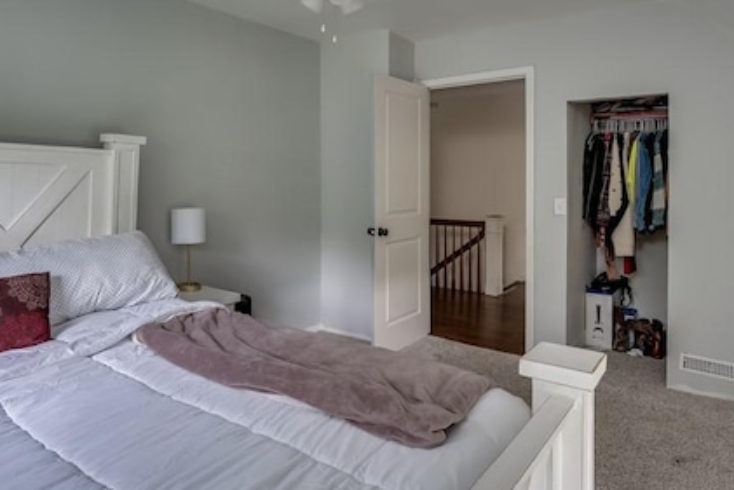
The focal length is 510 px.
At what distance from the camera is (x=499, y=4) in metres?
3.33

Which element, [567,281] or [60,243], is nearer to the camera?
[60,243]

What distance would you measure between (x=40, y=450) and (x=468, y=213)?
6397 mm

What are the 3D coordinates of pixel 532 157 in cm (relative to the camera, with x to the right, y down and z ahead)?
(116, -64, 382)

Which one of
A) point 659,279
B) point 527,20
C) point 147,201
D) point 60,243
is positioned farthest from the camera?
point 659,279

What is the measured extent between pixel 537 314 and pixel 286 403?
2837 mm

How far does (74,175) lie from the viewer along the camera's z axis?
8.00ft

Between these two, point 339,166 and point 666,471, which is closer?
point 666,471

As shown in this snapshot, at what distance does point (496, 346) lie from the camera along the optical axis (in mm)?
4188

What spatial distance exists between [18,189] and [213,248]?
4.43 ft

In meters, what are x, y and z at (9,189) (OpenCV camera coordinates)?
(-1.67, -0.26, 2.19)

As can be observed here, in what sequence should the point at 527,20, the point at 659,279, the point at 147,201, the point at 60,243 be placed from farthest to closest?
the point at 659,279, the point at 527,20, the point at 147,201, the point at 60,243

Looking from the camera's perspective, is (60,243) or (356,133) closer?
(60,243)

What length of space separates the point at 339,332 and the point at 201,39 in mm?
2497

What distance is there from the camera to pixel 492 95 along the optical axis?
6.55 metres

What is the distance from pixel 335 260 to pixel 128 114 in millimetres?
2060

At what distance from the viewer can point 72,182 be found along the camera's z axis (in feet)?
7.99

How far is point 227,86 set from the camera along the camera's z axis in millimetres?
3403

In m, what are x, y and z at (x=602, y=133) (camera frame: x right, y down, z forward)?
(1.75, -0.87, 4.10)

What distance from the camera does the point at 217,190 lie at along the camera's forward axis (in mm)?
3391

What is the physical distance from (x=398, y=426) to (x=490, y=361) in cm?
262

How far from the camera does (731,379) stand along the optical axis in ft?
11.0

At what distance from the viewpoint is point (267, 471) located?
1122 mm
